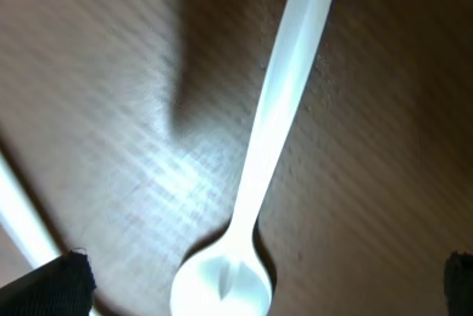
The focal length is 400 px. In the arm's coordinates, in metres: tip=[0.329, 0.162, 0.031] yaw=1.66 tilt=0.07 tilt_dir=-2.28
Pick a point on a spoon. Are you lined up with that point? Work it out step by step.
Spoon: pixel (221, 287)
Where the gripper would land: (266, 189)
Error right in the image: about -0.017 m
Error up in the image: about -0.044 m
Image right, in the arm's axes = (cos(yaw), sin(yaw)) = (cos(1.66), sin(1.66)) = (-0.089, 0.996)
Image up, in the arm's axes = (-sin(yaw), cos(yaw)) = (-0.996, -0.089)
Move = error right * image right + error up * image up = -0.017 * (-0.089, 0.996) + (-0.044) * (-0.996, -0.089) = (0.045, -0.013) m
Target = tip + move = (0.329, 0.162) + (0.045, -0.013) = (0.374, 0.149) m
Distance to move = sqrt(0.045^2 + (-0.013)^2) = 0.047 m
Lined up (within 0.02 m)? 0.047 >= 0.02, so no
